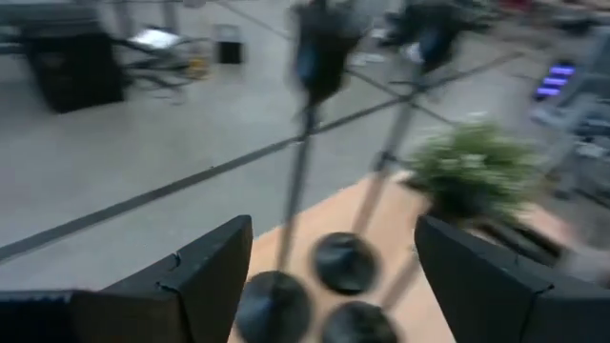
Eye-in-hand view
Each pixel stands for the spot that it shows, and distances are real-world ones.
Prompt: Give an estimate of the distance between the spot at pixel 119,57 and the spot at pixel 175,137.
Response: About 0.70 m

Prompt: Camera distance of the spot at pixel 119,57?
Response: About 2.11 m

Prompt: Quick one: depth of the spot at pixel 513,154?
Response: About 0.43 m

Prompt: What distance is the spot at pixel 167,152 from the camera at?
Response: About 1.93 m

Prompt: Tell me which of the spot at pixel 271,131 and the spot at pixel 257,80 sits nearer to the lens.
Response: The spot at pixel 271,131

